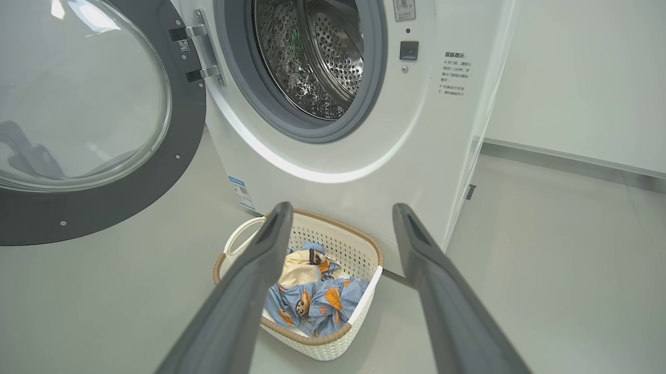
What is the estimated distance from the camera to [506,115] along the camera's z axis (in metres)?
0.820

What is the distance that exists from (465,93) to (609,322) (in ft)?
1.839

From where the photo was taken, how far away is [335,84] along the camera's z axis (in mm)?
705

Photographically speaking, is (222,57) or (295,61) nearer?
(222,57)

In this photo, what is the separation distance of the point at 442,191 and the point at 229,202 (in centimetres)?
66.8

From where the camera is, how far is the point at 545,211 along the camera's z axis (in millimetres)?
701

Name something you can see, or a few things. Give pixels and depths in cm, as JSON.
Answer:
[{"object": "machine", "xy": [430, 138], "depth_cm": 33.6}, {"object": "small blue label", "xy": [241, 189], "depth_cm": 70.4}, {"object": "basket", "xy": [317, 353], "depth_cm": 40.5}]

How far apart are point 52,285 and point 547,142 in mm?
1475

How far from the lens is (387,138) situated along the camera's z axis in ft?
1.261

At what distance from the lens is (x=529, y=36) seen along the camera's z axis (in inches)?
26.91

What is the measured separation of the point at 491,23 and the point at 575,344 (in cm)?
56.5

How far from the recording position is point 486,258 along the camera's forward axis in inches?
23.52

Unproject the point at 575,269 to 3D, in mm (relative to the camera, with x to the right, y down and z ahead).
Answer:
(554, 192, 553)

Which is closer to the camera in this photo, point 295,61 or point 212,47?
point 212,47

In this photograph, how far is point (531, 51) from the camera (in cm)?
69.9

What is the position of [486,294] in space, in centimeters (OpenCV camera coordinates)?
(32.6, 23.0, 52.4)

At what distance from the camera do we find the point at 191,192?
886 mm

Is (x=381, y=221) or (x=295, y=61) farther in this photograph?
(x=295, y=61)
